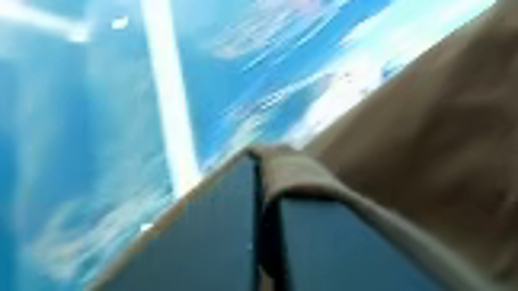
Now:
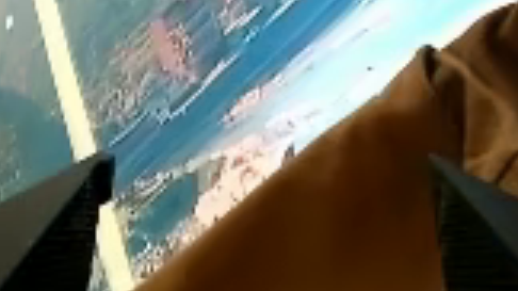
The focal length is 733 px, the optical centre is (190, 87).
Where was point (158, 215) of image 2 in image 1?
[283, 116]
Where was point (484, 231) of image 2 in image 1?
on the gripper
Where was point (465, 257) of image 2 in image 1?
on the gripper
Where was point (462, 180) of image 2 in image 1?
on the gripper
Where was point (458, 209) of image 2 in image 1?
on the gripper
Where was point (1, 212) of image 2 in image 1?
on the gripper
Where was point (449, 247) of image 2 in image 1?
on the gripper
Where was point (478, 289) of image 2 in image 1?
on the gripper
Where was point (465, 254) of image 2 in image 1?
on the gripper
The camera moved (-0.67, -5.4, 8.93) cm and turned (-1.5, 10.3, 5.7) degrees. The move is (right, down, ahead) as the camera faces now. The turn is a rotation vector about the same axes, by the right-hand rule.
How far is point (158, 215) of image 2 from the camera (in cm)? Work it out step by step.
Same point in image 1: (283, 116)
Lens distortion: small
Corrected for the turn = (283, 116) rotated by (1.5, -10.3, -5.7) degrees = (152, 94)
Shift in y = 94 − 215 = -121 px
Pixels from centre = 94 − 87 = 7 px
Depth = (focal length × move down − pixels from centre × move ahead) / shift = (733 × (-5.4) − 7 × 8.93) / (-121) = (-3958.2 − 62.51) / (-121) = -4020.71 / (-121) = 33.2 cm
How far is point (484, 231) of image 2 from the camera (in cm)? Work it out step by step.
Same point in image 1: it moves with the camera, so can't triangulate
Depth ≈ 13.2 cm
